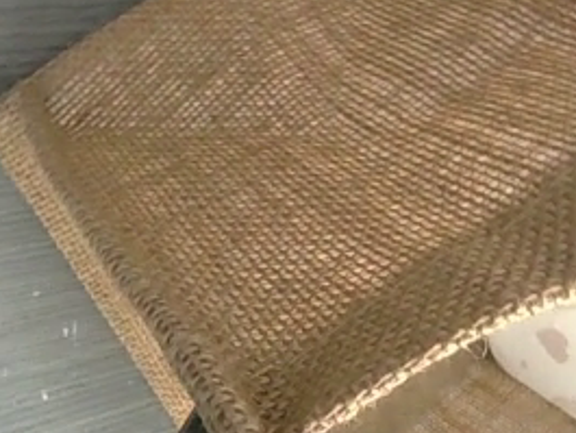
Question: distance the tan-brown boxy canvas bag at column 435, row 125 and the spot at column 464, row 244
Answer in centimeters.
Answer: About 4.0 centimeters.

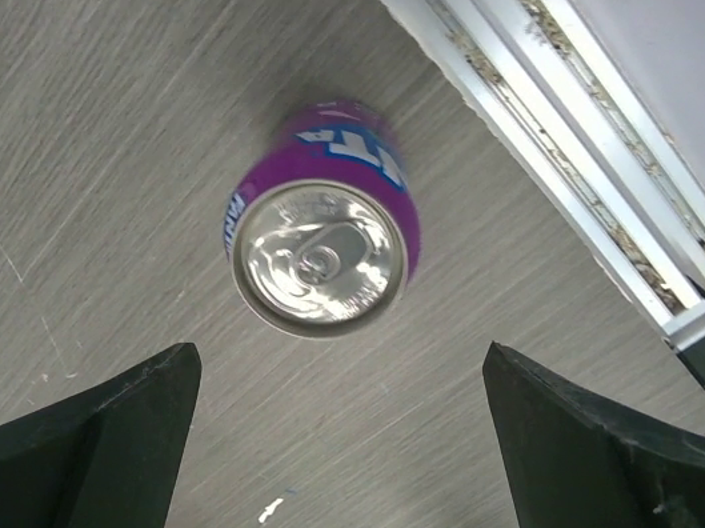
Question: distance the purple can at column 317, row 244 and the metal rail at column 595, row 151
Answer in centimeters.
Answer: About 20.5 centimeters.

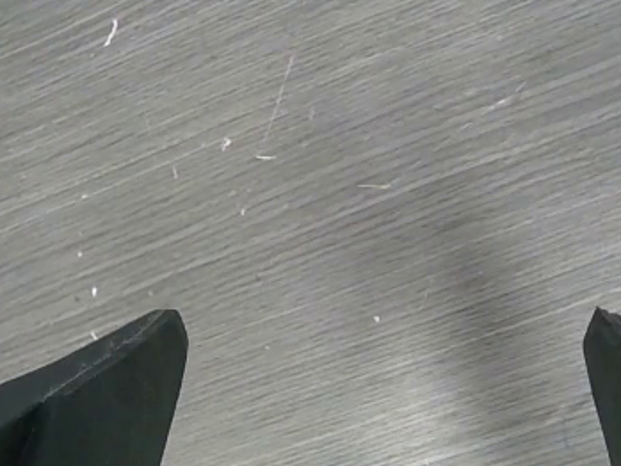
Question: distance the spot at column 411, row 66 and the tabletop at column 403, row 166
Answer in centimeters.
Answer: About 4.0 centimeters.

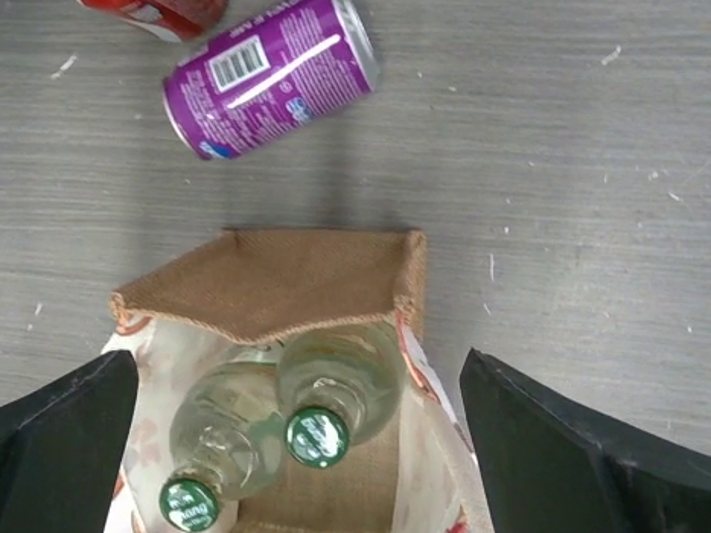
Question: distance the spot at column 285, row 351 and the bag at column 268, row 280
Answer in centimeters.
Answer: About 5.1 centimeters.

